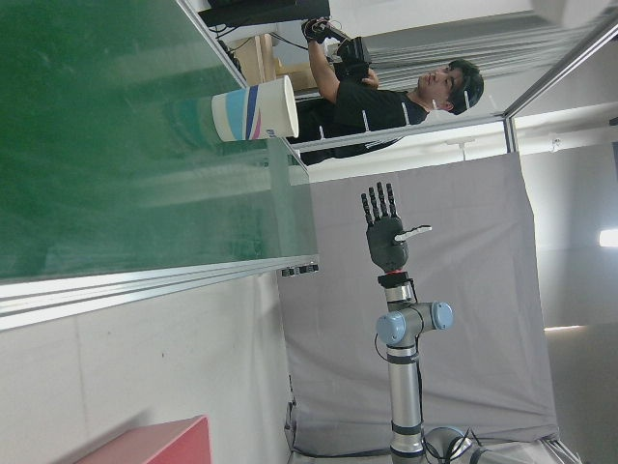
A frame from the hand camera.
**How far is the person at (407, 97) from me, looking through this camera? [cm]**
181.6 centimetres

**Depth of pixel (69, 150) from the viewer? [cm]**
22.5 centimetres

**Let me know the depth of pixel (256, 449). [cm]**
113.1 centimetres

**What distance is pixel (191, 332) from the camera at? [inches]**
33.0 inches

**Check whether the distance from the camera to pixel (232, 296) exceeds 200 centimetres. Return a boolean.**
false

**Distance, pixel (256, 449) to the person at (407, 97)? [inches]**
55.2 inches

